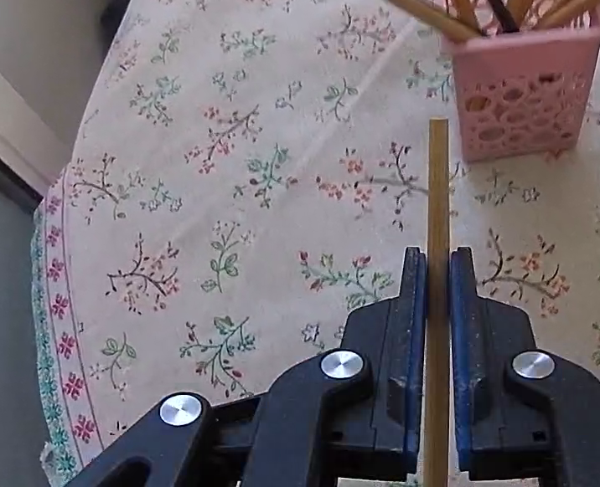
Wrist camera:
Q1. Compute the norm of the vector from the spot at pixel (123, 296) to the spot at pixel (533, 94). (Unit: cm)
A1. 26 centimeters

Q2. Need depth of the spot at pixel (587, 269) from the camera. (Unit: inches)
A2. 9 inches

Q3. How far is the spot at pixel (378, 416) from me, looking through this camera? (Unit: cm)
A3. 8 centimeters

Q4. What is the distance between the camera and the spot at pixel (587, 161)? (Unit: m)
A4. 0.25 meters

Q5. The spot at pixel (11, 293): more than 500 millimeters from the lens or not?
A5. no

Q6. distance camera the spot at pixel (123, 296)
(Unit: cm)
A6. 32 centimeters

